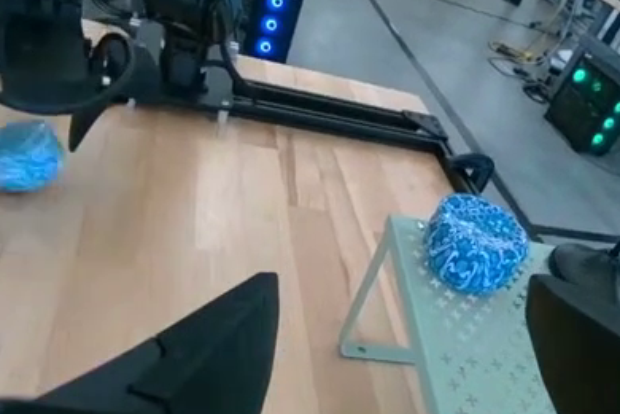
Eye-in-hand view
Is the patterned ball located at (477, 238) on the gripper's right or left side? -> Right
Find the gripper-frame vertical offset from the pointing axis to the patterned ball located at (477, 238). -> Down: 0.067 meters
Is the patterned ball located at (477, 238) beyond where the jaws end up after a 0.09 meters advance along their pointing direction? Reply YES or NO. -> YES
